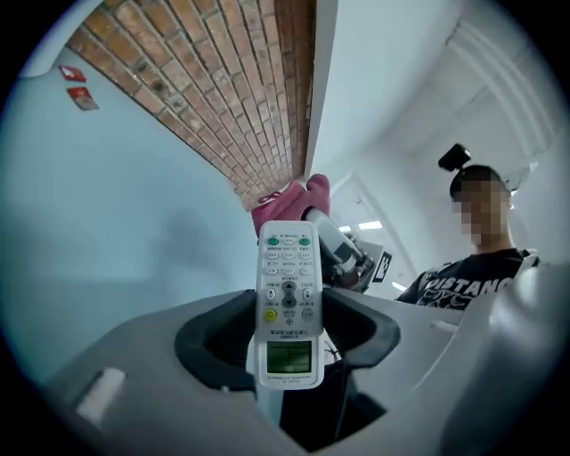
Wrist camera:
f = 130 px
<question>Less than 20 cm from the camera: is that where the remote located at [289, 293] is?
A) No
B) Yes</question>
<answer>B</answer>
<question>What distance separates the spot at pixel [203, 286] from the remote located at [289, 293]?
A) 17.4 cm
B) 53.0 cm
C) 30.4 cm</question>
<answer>A</answer>
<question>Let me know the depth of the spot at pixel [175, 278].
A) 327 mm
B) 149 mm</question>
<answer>B</answer>
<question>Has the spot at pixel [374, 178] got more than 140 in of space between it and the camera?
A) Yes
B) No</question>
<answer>B</answer>
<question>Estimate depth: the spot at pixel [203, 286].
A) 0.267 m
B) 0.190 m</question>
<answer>B</answer>
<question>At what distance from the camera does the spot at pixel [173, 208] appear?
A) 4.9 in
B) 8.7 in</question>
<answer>B</answer>
